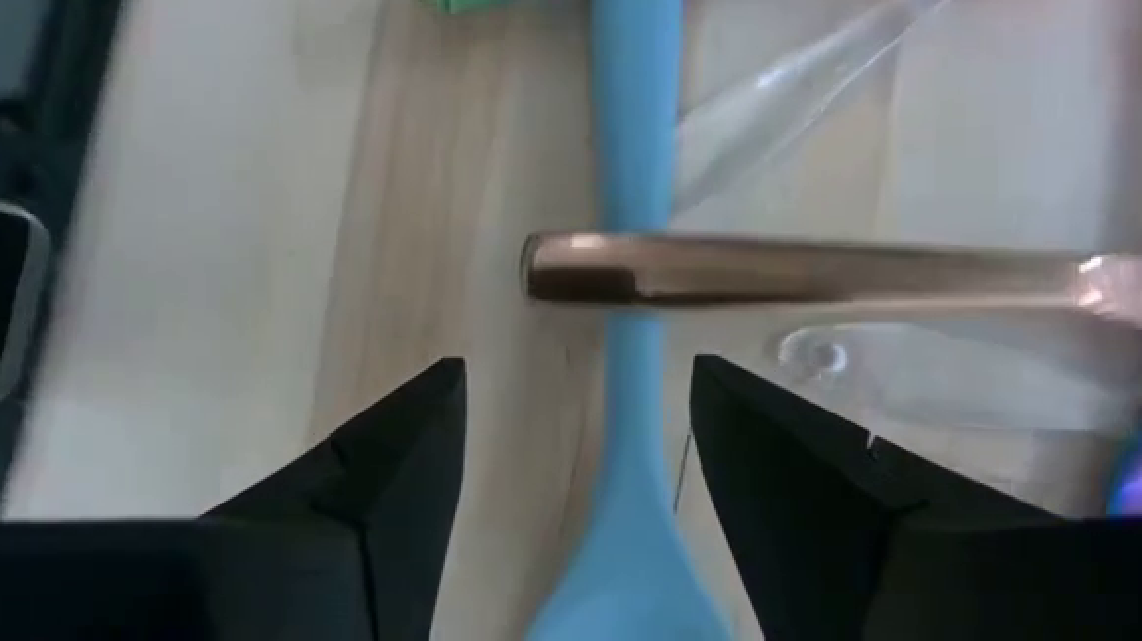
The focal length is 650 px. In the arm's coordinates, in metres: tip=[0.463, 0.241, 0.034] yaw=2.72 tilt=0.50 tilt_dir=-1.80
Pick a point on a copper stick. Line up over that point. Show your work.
Copper stick: pixel (794, 274)
Spot straight below the gripper: (599, 391)
Error right in the image ~ 0.038 m
Error up in the image ~ 0.023 m
Image right, in the arm's axes = (cos(yaw), sin(yaw)) = (cos(2.72), sin(2.72)) = (-0.912, 0.409)
Image up, in the arm's axes = (-sin(yaw), cos(yaw)) = (-0.409, -0.912)
Move = error right * image right + error up * image up = 0.038 * (-0.912, 0.409) + 0.023 * (-0.409, -0.912) = (-0.044, -0.005) m
Goal = tip + move = (0.463, 0.241) + (-0.044, -0.005) = (0.419, 0.236) m
Distance to move = sqrt((-0.044)**2 + (-0.005)**2) = 0.044 m
Lined up before moving (within 0.02 m)? 0.044 >= 0.02, so no
